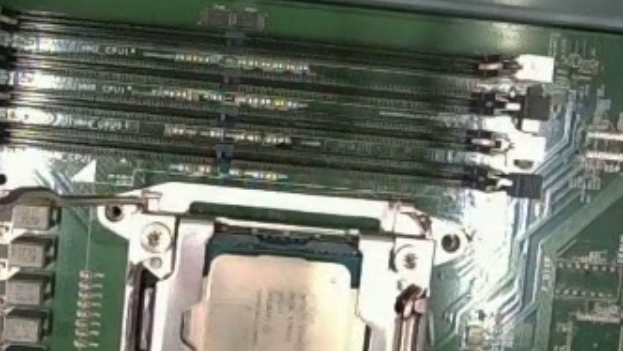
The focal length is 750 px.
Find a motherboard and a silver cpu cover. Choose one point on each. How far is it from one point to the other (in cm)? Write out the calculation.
Motherboard: pixel (55, 209), depth ~ 20.4 cm
Silver cpu cover: pixel (248, 282), depth ~ 20.0 cm
Difference in the image plane ~ 5.6 cm
Depth difference = 20.4 - 20.0 = 0.4 cm
Distance = sqrt(difference in the image plane**2 + depth difference**2) = sqrt(5.6**2 + 0.4**2) = 5.6 cm
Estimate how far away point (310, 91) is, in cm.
20.5
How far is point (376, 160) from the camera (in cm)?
20.7
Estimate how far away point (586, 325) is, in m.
0.211
